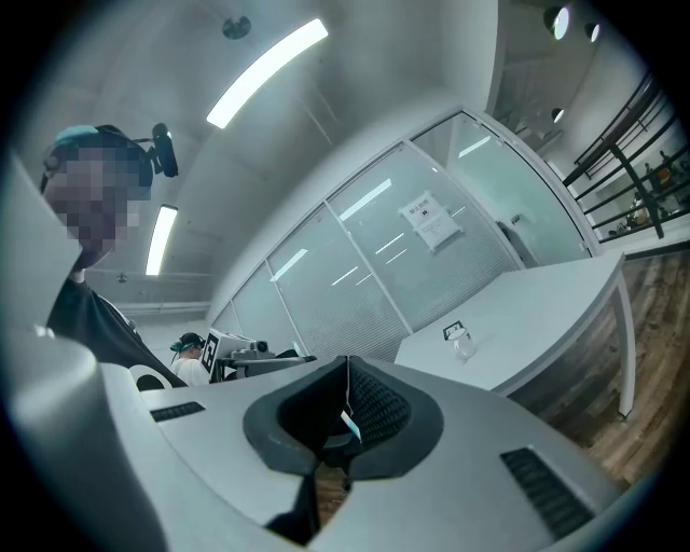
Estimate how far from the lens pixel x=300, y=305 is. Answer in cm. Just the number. 178
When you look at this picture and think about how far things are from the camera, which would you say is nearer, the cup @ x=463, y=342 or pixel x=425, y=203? cup @ x=463, y=342
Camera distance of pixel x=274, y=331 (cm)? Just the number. 191
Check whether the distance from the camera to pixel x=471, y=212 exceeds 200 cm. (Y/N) N
